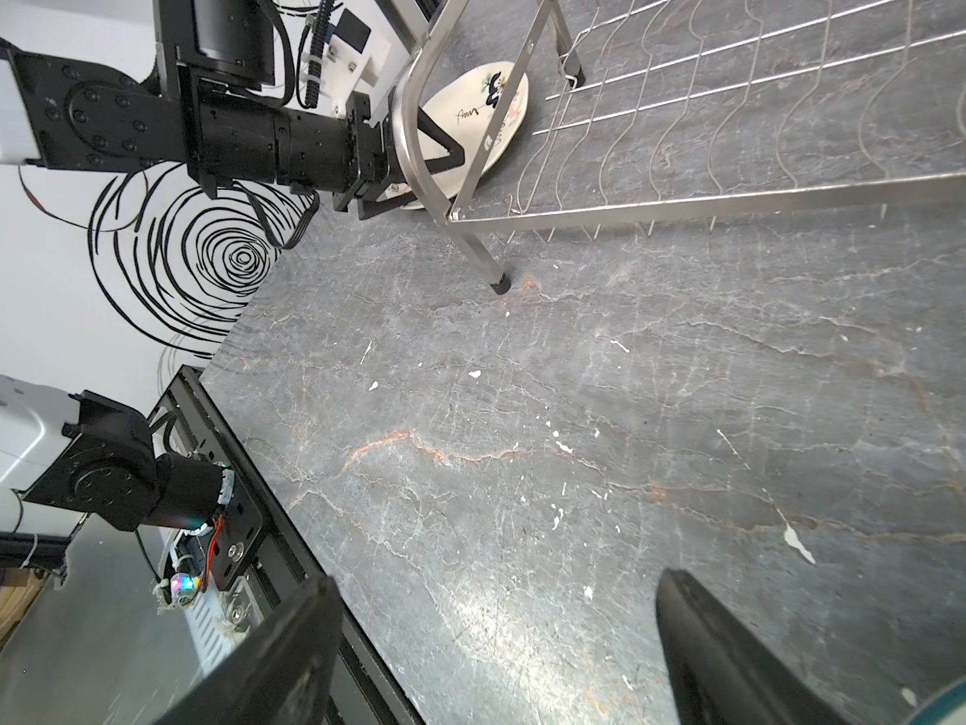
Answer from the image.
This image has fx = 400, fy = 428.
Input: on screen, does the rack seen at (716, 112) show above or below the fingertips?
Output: Above
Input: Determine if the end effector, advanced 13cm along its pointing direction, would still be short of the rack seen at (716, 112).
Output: Yes
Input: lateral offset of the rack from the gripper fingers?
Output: Right: 17.2cm
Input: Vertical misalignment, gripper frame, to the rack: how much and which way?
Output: Up: 10.7cm
